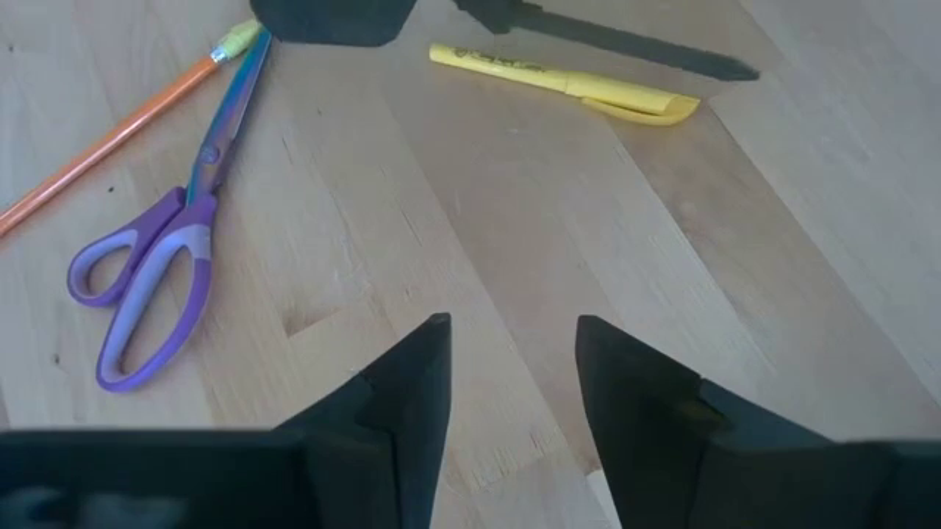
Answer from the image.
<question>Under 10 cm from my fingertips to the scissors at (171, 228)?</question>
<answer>Nope.</answer>
